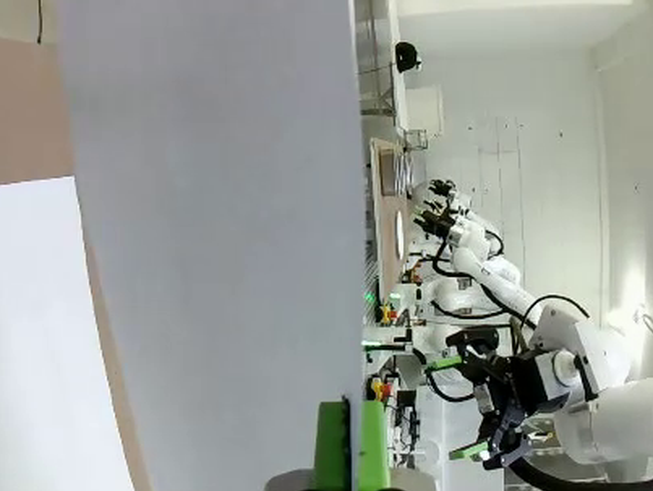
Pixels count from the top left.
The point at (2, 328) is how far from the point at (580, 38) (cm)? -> ~482.1 cm.
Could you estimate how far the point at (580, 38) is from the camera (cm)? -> ~421.0 cm.
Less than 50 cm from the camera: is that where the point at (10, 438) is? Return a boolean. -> True
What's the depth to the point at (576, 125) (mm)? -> ~4654 mm.
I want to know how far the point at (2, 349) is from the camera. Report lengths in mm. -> ~287 mm.
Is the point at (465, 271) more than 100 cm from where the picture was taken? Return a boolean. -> True
